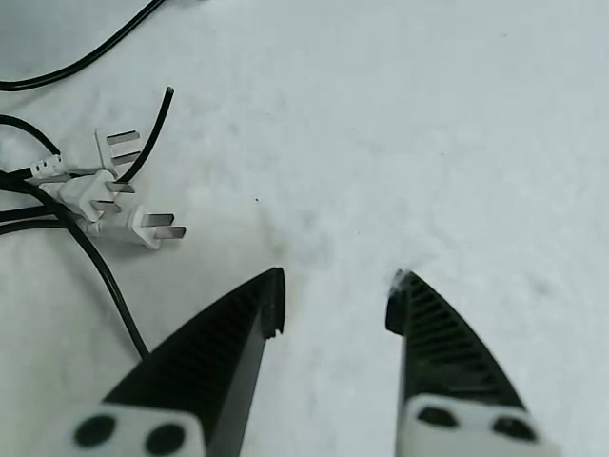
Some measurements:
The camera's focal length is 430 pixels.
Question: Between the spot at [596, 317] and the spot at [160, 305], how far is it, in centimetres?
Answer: 19.8 cm.

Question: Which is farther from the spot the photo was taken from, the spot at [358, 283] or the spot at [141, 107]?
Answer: The spot at [141, 107].

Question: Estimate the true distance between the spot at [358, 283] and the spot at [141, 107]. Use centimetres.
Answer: 15.2 cm.

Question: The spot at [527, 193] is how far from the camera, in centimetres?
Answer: 21.5 cm.

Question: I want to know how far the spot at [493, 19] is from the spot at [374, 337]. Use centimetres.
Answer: 19.5 cm.

